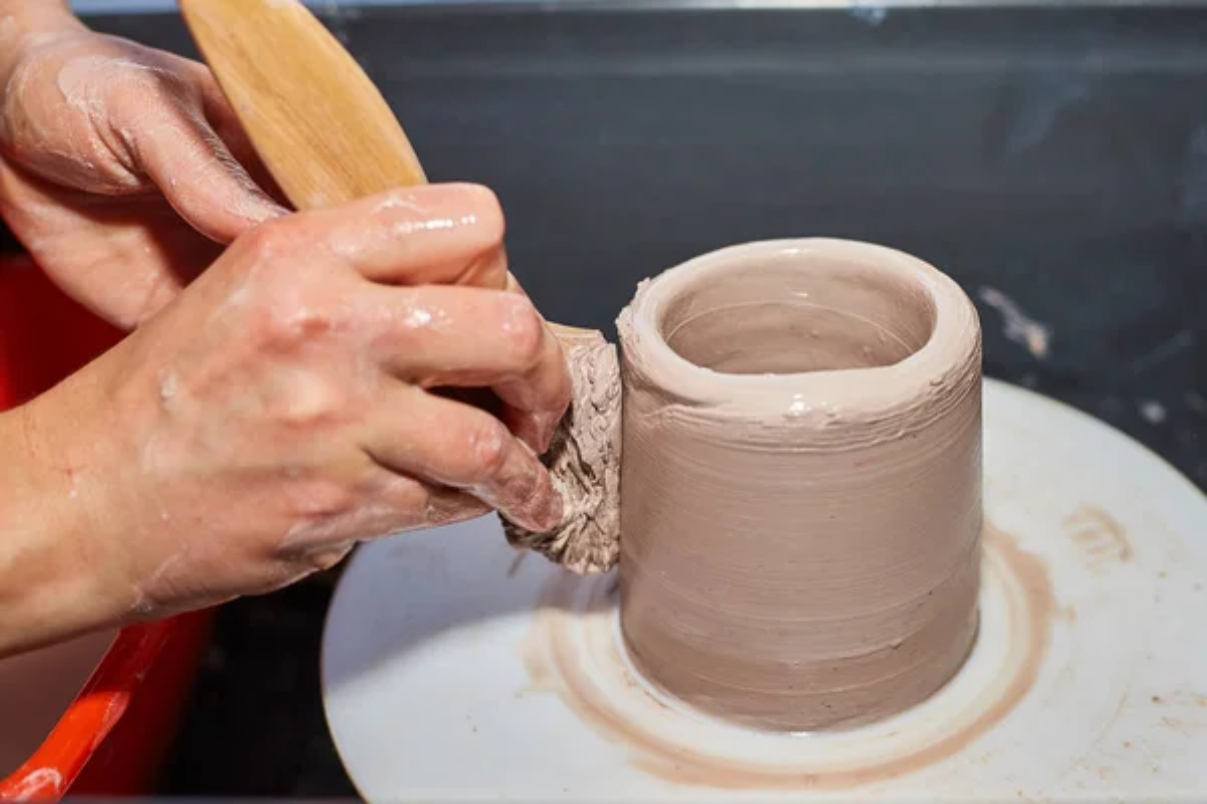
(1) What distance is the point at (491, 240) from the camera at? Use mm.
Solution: 508
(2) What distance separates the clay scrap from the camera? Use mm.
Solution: 586
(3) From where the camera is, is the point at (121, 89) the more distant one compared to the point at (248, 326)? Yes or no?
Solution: yes
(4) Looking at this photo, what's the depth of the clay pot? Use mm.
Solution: 545
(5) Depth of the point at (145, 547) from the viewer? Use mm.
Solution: 518
